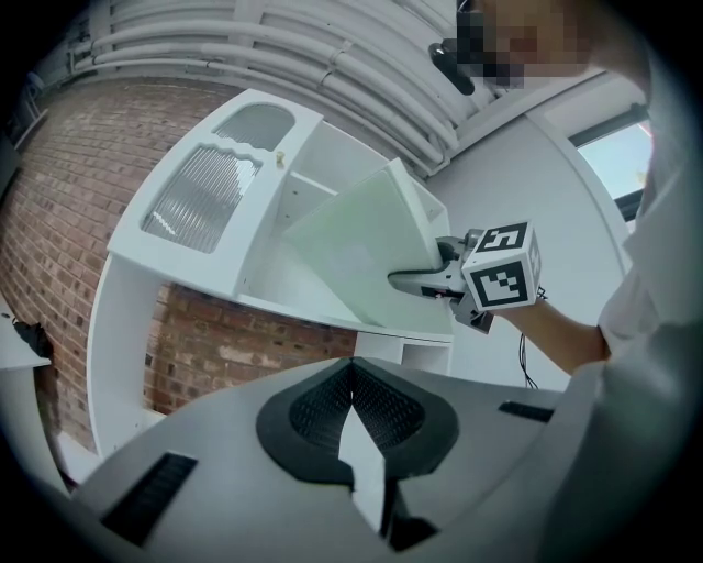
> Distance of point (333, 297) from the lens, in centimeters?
61.8 cm.
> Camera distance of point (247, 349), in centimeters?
49.5 cm.
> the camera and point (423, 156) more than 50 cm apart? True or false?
True.
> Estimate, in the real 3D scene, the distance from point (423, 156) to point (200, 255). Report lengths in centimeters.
149.0 cm.
